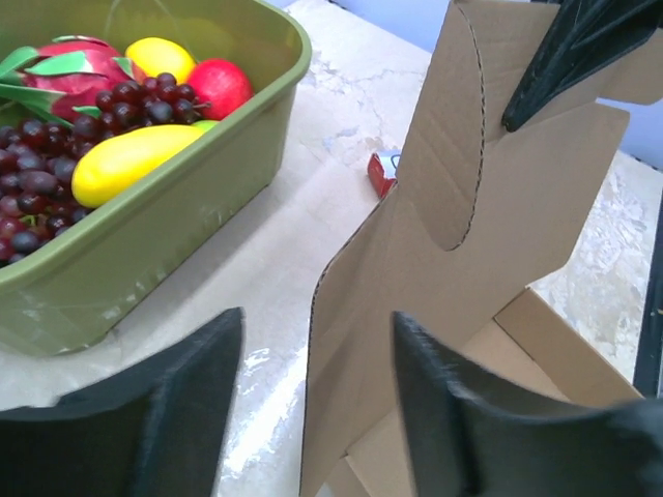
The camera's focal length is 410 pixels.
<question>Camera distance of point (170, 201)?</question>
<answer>Approximately 30.4cm</answer>
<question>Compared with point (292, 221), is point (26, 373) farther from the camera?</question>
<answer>Nope</answer>
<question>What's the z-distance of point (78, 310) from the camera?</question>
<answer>Approximately 28.8cm</answer>
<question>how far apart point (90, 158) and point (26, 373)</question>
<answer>Approximately 19.2cm</answer>
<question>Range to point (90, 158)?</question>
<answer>Approximately 30.5cm</answer>
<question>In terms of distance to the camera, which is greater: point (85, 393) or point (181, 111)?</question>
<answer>Point (181, 111)</answer>
